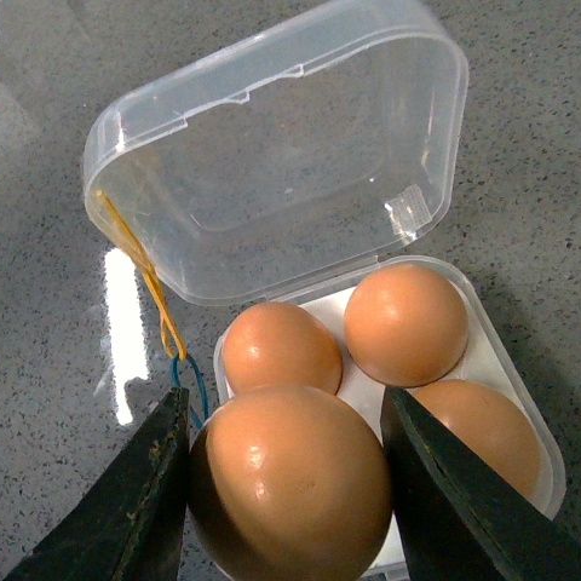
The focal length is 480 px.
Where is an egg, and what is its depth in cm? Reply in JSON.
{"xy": [291, 501], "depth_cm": 7.8}
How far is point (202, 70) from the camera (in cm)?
11.3
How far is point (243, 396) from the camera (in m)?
0.095
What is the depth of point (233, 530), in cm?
8.1
